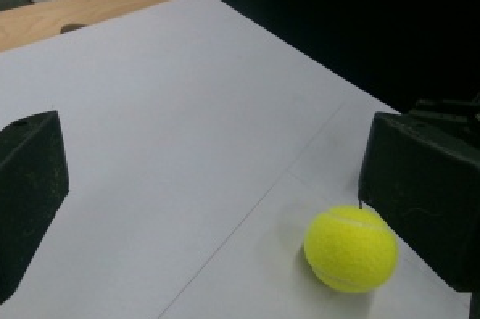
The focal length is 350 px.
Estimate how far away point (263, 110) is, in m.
0.426
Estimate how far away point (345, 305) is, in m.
0.282
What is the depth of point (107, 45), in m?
0.421
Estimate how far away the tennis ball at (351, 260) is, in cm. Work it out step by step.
Actual size ≈ 6.3 cm
Opposite edges: (351, 207), (351, 292)
Size in pixels = 292 - 207 = 85 px
Distance = focal length · actual size / size in pixels = 350 · 6.3 / 85 = 25.9 cm
